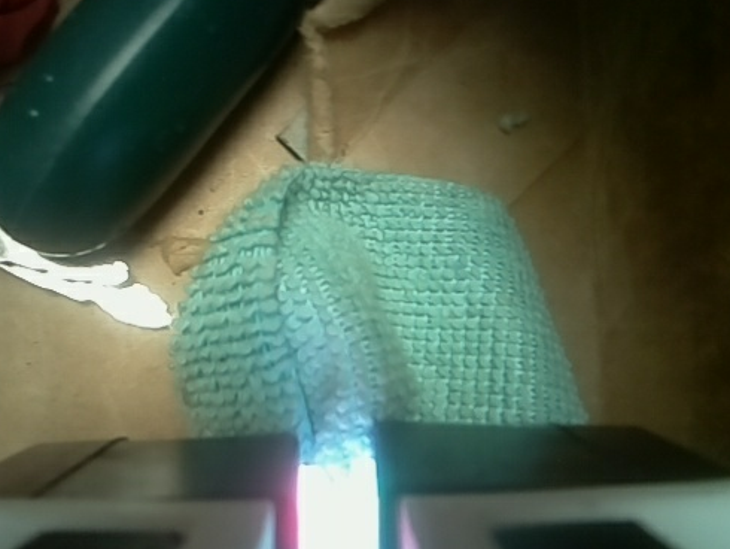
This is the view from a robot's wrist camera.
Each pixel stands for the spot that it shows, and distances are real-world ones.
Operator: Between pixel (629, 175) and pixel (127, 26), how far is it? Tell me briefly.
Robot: That's roughly 8.8 cm.
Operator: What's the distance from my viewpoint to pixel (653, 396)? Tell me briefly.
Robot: Roughly 9.1 cm.
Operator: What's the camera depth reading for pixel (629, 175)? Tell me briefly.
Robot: Looks like 9.3 cm.
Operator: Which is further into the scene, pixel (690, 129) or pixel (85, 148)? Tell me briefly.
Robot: That would be pixel (690, 129).
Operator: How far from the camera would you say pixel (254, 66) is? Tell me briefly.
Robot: Somewhere near 7.6 cm.
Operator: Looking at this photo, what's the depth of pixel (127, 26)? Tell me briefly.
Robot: About 6.3 cm.
